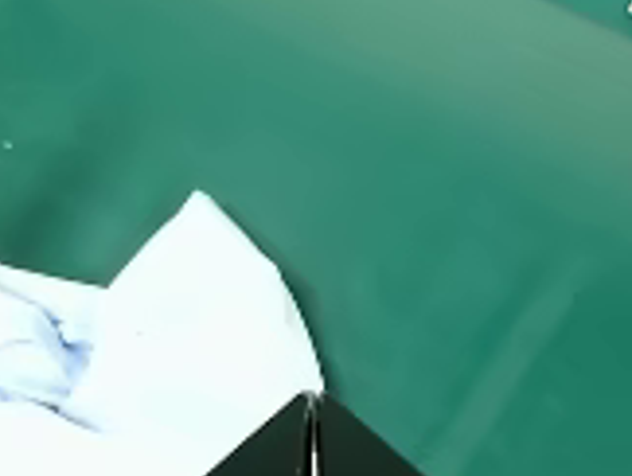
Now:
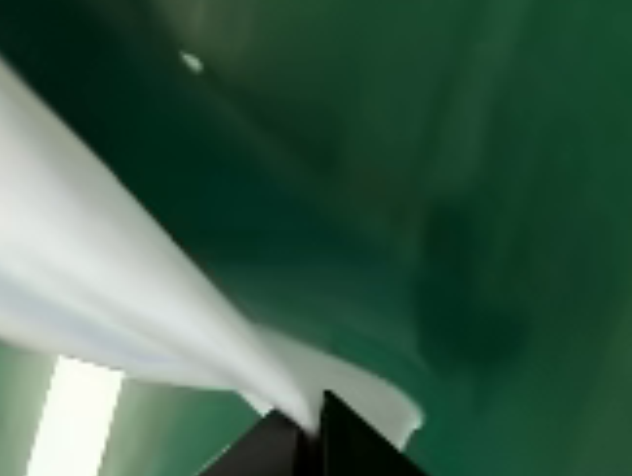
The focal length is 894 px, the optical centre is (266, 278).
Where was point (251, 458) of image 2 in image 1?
on the gripper
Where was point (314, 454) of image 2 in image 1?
on the gripper
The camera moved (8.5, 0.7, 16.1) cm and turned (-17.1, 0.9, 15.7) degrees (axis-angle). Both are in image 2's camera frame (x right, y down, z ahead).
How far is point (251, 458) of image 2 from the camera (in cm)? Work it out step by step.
In image 1: it moves with the camera, so can't triangulate
Depth by eye ≈ 13.4 cm
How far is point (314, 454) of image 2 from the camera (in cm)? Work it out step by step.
In image 1: it moves with the camera, so can't triangulate
Depth by eye ≈ 14.8 cm
